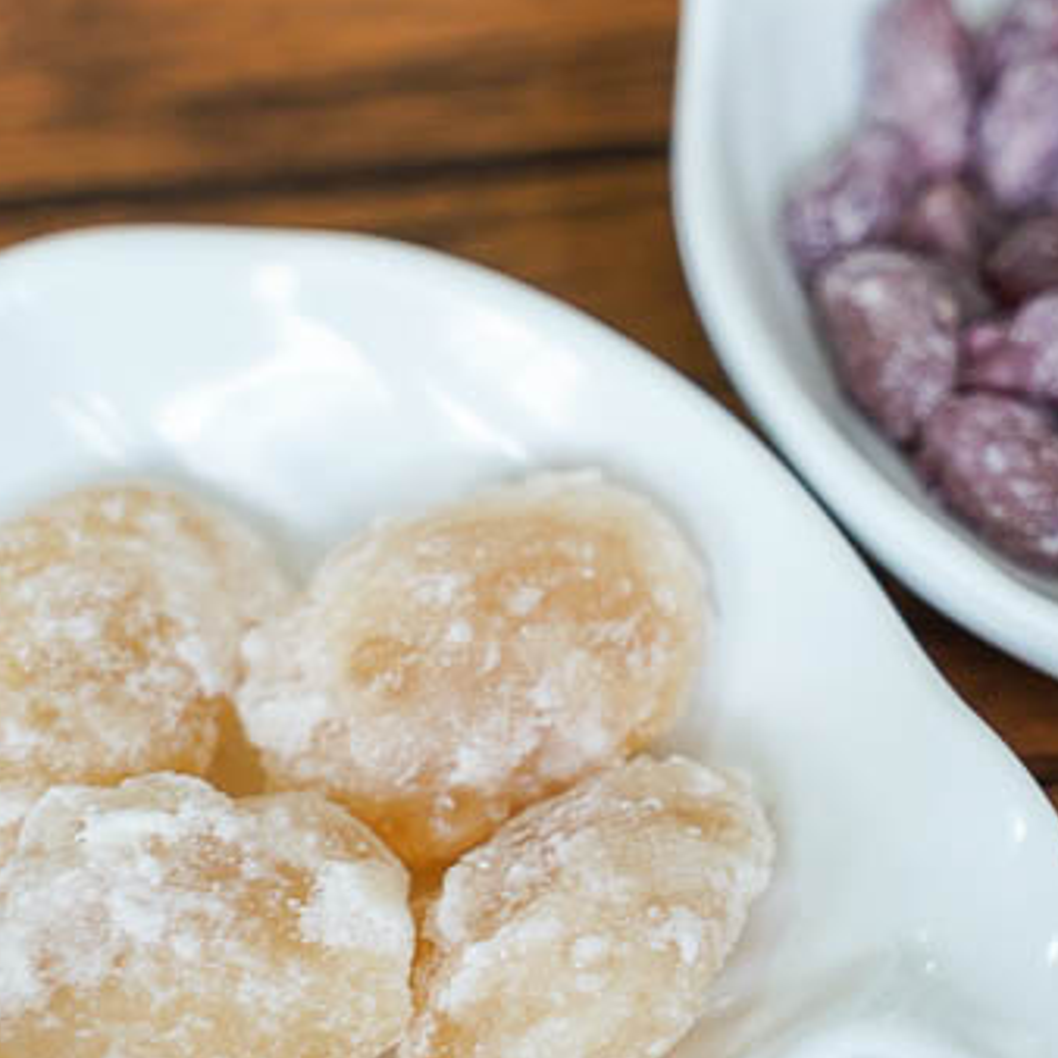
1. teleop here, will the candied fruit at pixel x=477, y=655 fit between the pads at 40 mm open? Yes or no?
yes
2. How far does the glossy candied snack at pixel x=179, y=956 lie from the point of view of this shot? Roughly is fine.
~222 mm
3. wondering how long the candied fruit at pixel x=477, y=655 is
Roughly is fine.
~34 mm
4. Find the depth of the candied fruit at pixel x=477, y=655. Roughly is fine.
~241 mm
